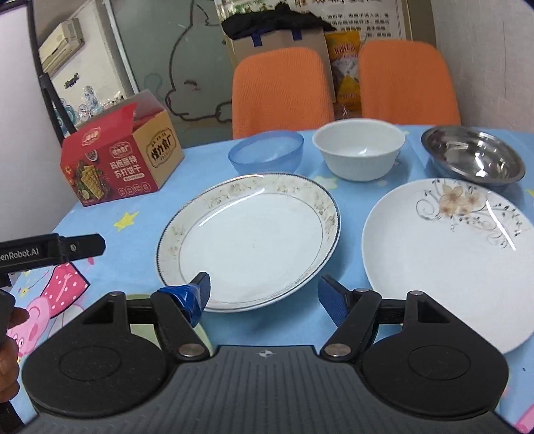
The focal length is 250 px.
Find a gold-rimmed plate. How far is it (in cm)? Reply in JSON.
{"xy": [250, 240], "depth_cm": 24.4}
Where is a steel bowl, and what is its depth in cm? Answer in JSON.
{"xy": [474, 155], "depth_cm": 23.1}
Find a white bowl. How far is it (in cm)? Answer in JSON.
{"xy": [359, 149], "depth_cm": 31.7}
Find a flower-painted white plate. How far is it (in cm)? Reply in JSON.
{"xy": [444, 260], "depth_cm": 16.8}
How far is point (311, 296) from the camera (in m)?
0.182
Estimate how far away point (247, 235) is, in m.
0.250
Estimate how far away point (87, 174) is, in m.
0.370
